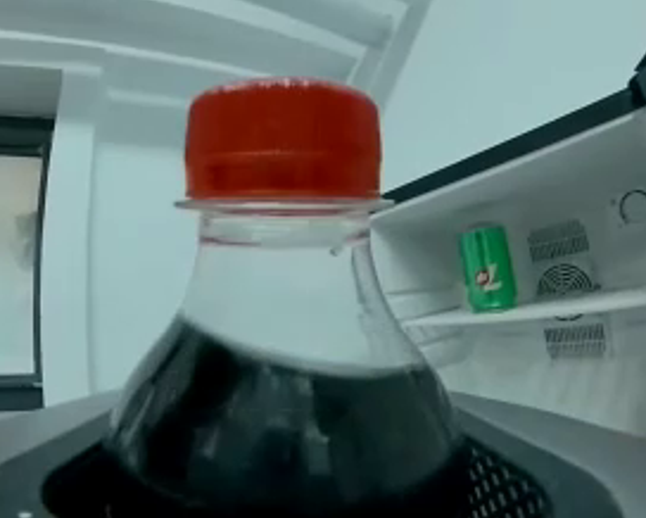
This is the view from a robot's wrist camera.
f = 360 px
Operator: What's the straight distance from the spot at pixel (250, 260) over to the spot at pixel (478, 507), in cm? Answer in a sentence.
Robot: The segment joining the spot at pixel (250, 260) and the spot at pixel (478, 507) has a length of 8.3 cm.
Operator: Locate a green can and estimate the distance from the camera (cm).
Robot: (485, 267), 45.1 cm
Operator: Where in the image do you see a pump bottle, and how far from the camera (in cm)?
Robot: I can't answer that: there isn't a pump bottle in the photo.
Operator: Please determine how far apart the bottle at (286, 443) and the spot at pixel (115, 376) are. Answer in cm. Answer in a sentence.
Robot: Taking depth into account, the bottle at (286, 443) and the spot at pixel (115, 376) are 94.8 cm apart.
